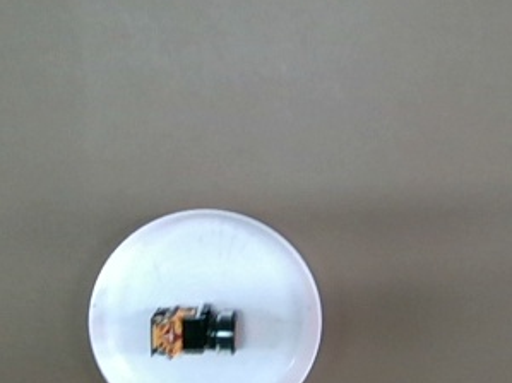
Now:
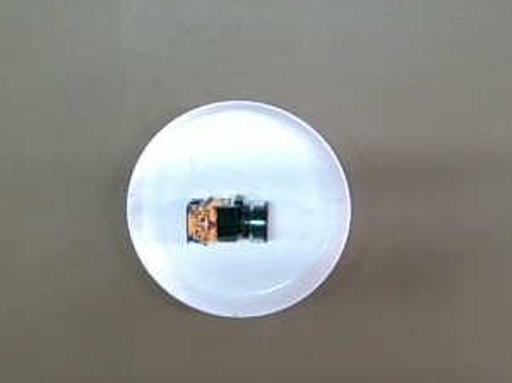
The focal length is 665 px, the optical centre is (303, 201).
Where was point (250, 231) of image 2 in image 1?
[217, 343]
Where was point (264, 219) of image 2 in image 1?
[231, 330]
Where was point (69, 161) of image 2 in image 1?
[30, 270]
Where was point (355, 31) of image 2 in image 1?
[323, 137]
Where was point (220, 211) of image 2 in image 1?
[185, 323]
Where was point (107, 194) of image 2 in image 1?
[69, 303]
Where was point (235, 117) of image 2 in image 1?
[202, 224]
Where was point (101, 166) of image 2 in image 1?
[64, 275]
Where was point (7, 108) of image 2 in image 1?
out of view
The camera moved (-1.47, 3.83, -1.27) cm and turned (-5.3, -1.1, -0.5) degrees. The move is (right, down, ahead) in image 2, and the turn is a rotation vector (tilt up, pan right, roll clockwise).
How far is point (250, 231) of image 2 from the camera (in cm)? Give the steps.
In image 1: (217, 343)
Lens distortion: small
Without the rotation = (217, 343) rotated by (5.3, 1.1, 0.5) degrees = (230, 279)
Disparity in y = 279 - 231 = 48 px
Pixels from centre = 279 - 201 = 78 px
Depth = (focal length * move down - pixels from centre * move ahead) / disparity = (665 * 3.83 - 78 * (-1.27)) / 48 = (2546.95 - (-99.06)) / 48 = 2646.01 / 48 = 55.1 cm
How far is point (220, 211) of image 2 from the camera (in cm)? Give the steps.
In image 1: (185, 323)
Lens distortion: small
Without the rotation = (185, 323) rotated by (5.3, 1.1, 0.5) degrees = (199, 259)
Disparity in y = 259 - 211 = 48 px
Pixels from centre = 259 - 201 = 58 px
Depth = (focal length * move down - pixels from centre * move ahead) / disparity = (665 * 3.83 - 58 * (-1.27)) / 48 = (2546.95 - (-73.66)) / 48 = 2620.61 / 48 = 54.6 cm
